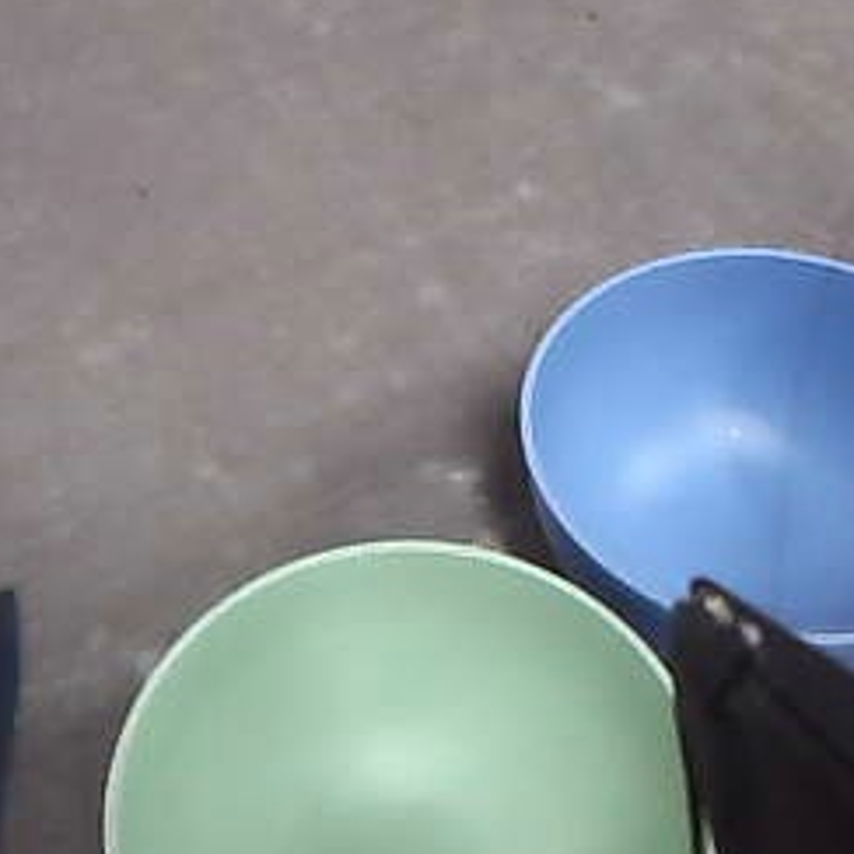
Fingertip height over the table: 323 mm
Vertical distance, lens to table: 439 mm
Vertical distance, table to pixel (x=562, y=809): 24 mm
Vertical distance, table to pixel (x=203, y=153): 0 mm
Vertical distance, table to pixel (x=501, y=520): 0 mm
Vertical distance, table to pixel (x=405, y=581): 62 mm
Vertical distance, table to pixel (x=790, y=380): 31 mm
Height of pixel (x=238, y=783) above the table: 27 mm
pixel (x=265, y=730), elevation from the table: 32 mm
